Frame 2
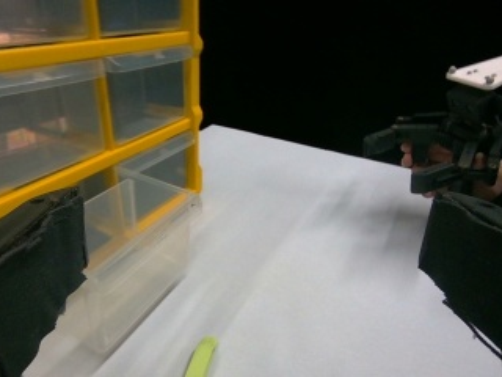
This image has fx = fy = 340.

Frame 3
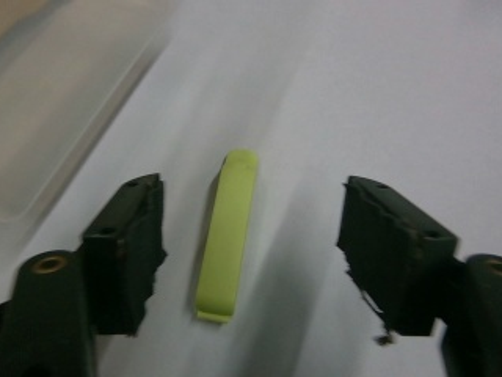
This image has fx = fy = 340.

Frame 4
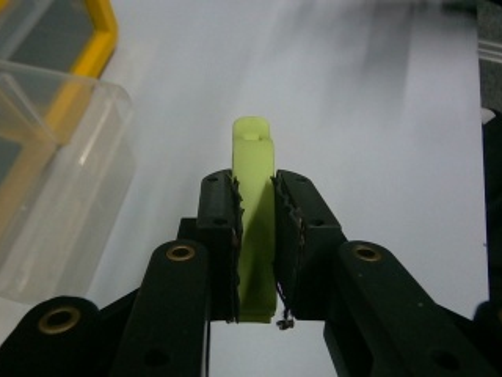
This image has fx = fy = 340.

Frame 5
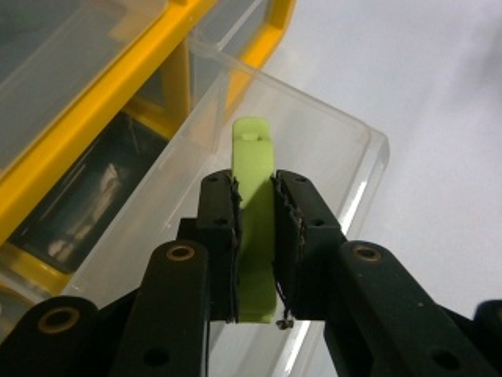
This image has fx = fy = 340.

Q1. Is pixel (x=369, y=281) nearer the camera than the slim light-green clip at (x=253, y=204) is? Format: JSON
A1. {"answer": true}

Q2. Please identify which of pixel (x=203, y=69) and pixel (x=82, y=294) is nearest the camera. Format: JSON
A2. {"answer": "pixel (x=82, y=294)"}

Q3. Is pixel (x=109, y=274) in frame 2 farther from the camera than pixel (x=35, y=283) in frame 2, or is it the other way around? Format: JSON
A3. {"answer": "pixel (x=109, y=274) in frame 2"}

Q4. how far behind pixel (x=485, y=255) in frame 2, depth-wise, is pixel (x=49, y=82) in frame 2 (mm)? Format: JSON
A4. {"answer_mm": 150}

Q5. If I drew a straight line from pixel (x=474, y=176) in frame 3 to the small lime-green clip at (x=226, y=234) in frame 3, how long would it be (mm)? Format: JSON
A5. {"answer_mm": 106}

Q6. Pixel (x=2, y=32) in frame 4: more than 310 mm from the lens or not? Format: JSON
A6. {"answer": false}

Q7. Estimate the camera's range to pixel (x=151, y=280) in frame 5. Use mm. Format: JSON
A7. {"answer_mm": 62}

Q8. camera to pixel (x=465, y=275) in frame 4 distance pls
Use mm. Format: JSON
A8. {"answer_mm": 250}

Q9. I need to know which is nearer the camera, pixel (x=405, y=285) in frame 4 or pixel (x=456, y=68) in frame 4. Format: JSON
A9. {"answer": "pixel (x=405, y=285) in frame 4"}

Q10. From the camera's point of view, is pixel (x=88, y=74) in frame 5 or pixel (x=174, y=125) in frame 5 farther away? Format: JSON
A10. {"answer": "pixel (x=174, y=125) in frame 5"}

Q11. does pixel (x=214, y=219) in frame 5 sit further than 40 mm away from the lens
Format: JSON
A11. {"answer": true}

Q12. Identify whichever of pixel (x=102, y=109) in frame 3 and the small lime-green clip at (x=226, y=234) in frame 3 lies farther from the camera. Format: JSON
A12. {"answer": "pixel (x=102, y=109) in frame 3"}

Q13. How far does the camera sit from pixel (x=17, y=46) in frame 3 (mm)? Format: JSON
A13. {"answer_mm": 161}

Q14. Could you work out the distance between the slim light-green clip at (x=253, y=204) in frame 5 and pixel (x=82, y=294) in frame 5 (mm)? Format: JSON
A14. {"answer_mm": 66}

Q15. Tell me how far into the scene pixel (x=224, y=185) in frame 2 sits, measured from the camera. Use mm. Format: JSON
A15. {"answer_mm": 504}

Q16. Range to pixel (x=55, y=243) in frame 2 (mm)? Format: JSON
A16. {"answer_mm": 73}

